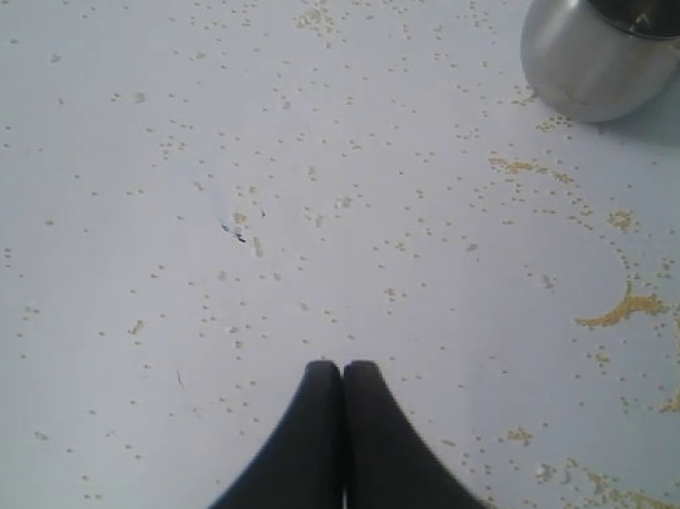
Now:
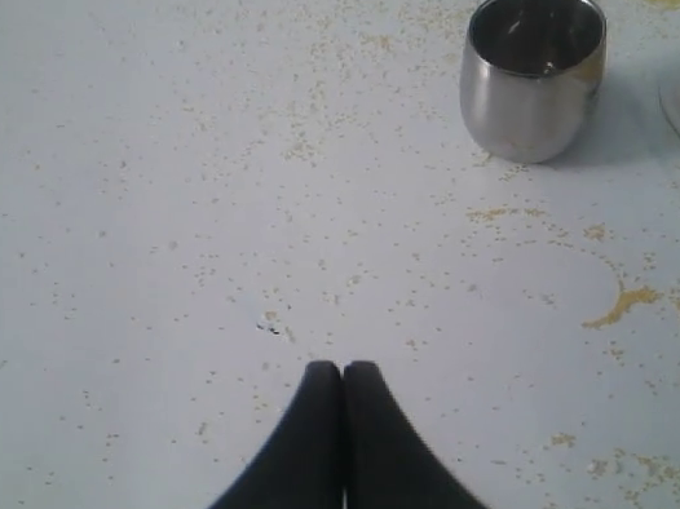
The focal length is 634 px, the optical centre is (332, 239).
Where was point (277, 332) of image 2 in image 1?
[243, 240]
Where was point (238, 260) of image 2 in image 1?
[215, 140]
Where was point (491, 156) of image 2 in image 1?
[535, 97]
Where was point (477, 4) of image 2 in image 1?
out of view
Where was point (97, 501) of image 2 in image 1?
[5, 380]
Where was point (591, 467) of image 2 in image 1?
[540, 470]
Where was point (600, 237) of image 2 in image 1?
[624, 226]
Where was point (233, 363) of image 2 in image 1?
[186, 263]
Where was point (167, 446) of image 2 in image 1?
[94, 337]
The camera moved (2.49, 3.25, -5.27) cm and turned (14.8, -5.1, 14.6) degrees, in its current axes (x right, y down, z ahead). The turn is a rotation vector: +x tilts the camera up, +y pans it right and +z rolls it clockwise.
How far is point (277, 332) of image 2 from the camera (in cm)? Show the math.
In image 1: (243, 240)
Lens distortion: small
Without the rotation = (243, 240) rotated by (-14.8, 5.1, -14.6) degrees = (322, 421)
Disparity in y = 421 − 332 = 89 px
Pixels from centre = 421 − 239 = 182 px
Depth = (focal length × move down − pixels from centre × move ahead) / disparity = (634 × 3.25 − 182 × (-5.27)) / 89 = (2060.5 − (-959.14)) / 89 = 3019.64 / 89 = 33.9 cm
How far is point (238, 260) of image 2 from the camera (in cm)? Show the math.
In image 1: (215, 140)
Lens distortion: small
Without the rotation = (215, 140) rotated by (-14.8, 5.1, -14.6) degrees = (272, 328)
Disparity in y = 328 − 260 = 68 px
Pixels from centre = 328 − 239 = 89 px
Depth = (focal length × move down − pixels from centre × move ahead) / disparity = (634 × 3.25 − 89 × (-5.27)) / 68 = (2060.5 − (-469.03)) / 68 = 2529.53 / 68 = 37.2 cm
